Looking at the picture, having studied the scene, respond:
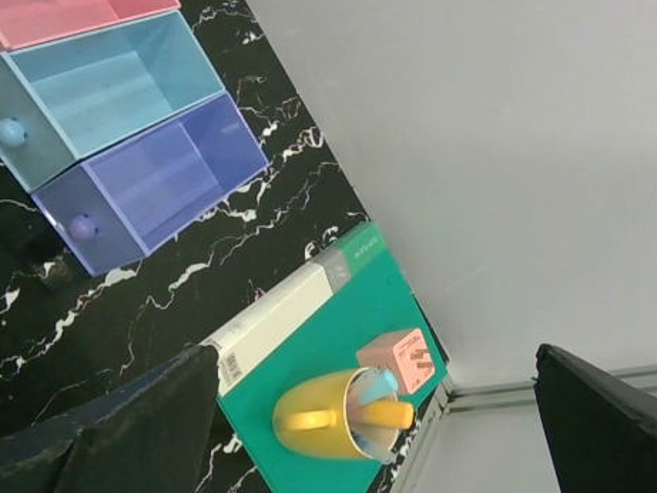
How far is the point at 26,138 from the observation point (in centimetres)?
39.8

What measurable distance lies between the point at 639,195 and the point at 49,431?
61.1 centimetres

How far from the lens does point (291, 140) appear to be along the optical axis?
2.203 ft

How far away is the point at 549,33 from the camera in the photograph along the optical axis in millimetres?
536

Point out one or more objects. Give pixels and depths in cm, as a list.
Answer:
- bins (103, 91): 49.6 cm

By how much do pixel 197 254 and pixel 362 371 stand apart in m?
0.186

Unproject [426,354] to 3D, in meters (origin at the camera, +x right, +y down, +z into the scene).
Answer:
(0.115, 0.126, 0.639)

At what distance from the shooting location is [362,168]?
0.717 metres

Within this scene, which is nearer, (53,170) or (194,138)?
(53,170)

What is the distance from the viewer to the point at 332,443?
18.60 inches

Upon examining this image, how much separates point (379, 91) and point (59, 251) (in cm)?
38.6

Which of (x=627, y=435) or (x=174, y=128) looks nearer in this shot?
(x=627, y=435)

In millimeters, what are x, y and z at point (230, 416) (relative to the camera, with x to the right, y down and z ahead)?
(-88, 153, 501)

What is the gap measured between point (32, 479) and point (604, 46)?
580 millimetres

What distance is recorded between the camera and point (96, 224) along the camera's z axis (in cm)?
40.9

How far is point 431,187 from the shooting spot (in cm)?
68.4

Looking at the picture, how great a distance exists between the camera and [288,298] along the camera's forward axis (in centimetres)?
58.2
